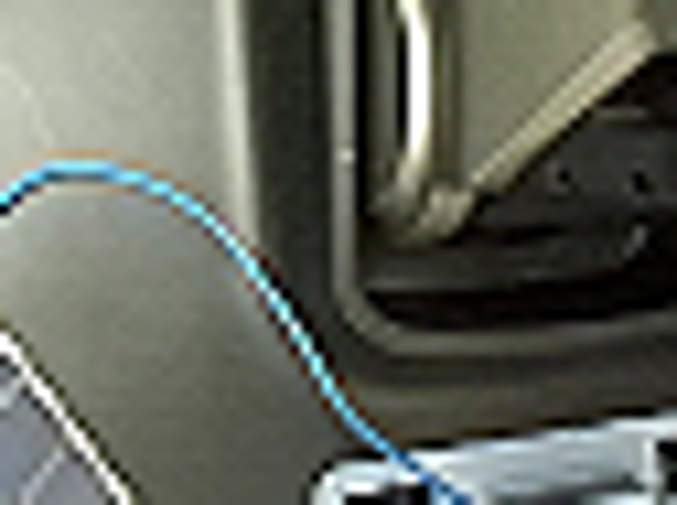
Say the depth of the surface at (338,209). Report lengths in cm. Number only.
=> 37.4
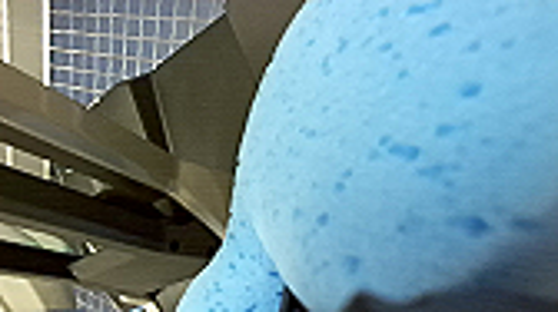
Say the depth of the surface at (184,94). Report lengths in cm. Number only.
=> 45.0
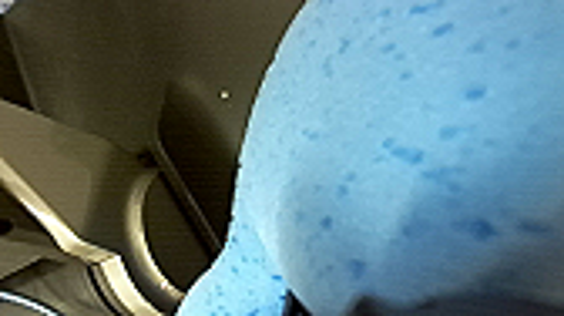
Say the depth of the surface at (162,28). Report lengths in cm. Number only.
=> 24.8
